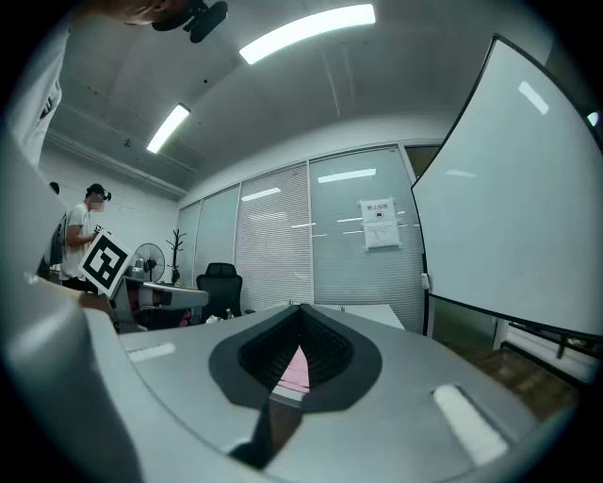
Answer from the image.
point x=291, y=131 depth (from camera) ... 1.87 meters.
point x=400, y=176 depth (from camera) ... 1.23 meters.
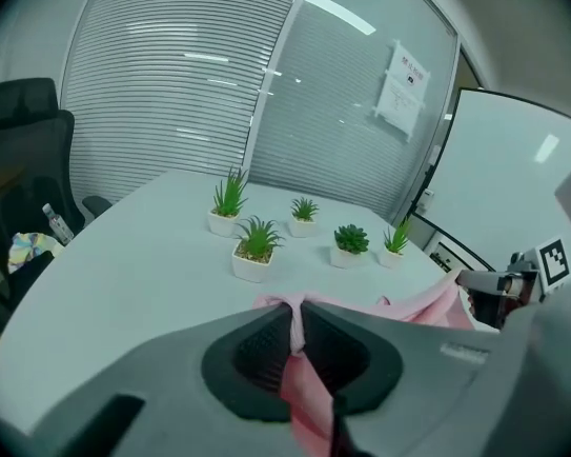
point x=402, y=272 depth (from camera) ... 0.35 meters.
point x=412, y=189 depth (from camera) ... 0.93 meters.
